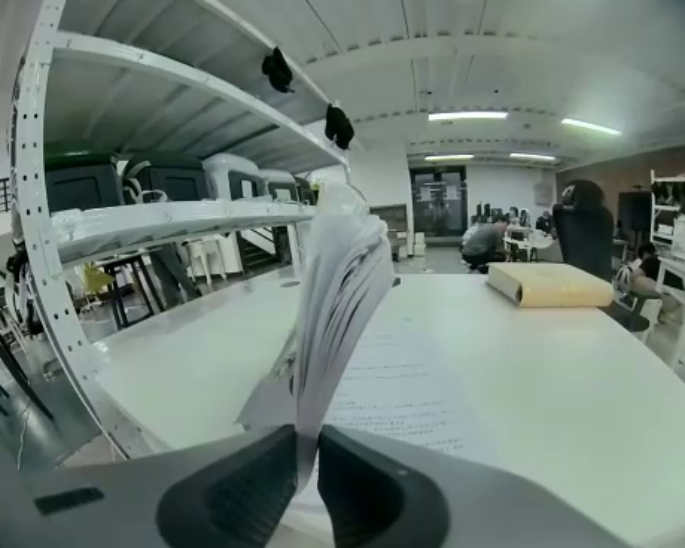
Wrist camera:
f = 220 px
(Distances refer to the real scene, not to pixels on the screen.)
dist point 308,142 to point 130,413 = 141 cm
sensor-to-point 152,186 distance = 51 cm
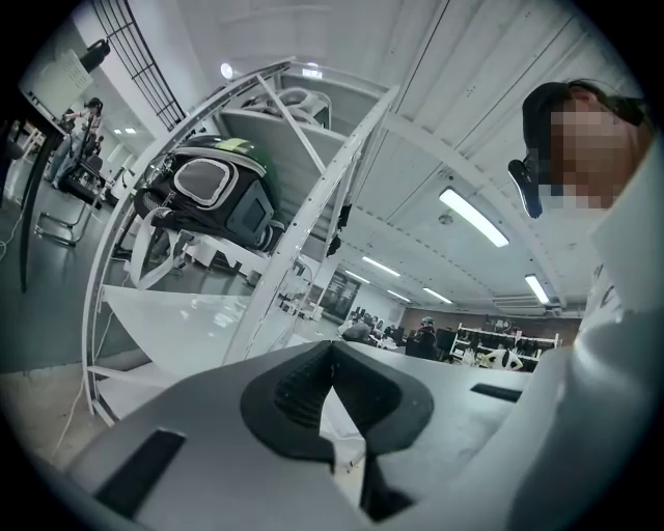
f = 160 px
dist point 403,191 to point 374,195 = 52 cm
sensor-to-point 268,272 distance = 25 cm
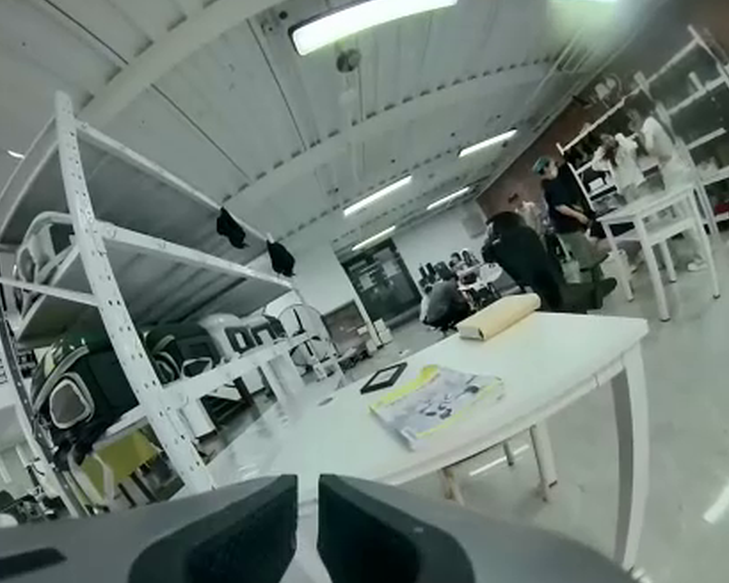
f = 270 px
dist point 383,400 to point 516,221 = 146 cm
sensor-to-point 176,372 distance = 68 cm
